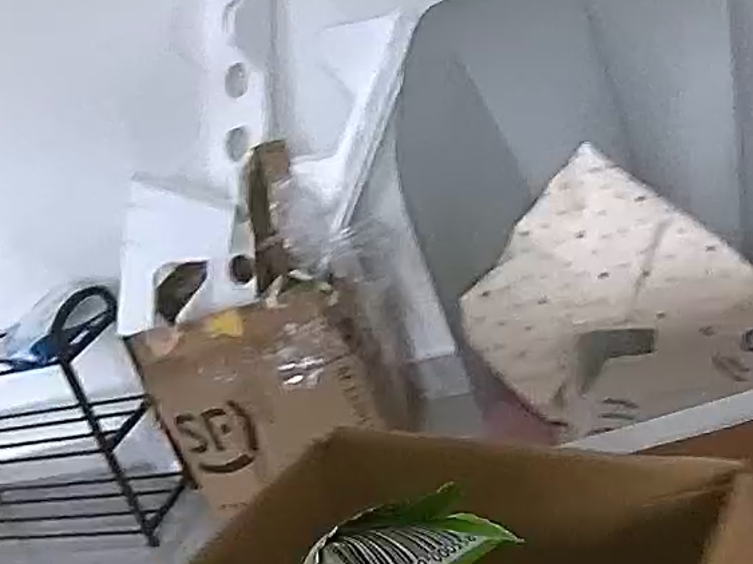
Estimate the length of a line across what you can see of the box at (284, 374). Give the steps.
Actual size ≈ 42.7 cm
Endpoints: (166, 432), (375, 330)
Size in the image = √((375 - 166)² + (432 - 330)²) = 233 px
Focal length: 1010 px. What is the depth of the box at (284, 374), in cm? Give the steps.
Distance from the camera = focal length × actual size / size in the image = 1010 × 42.7 / 233 = 185.1 cm
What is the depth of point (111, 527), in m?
2.030
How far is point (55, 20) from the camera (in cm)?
179.3
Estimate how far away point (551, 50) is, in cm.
98.6
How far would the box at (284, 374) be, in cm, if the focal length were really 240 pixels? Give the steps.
Distance from the camera = focal length × actual size / size in the image = 240 × 42.7 / 233 = 44.0 cm
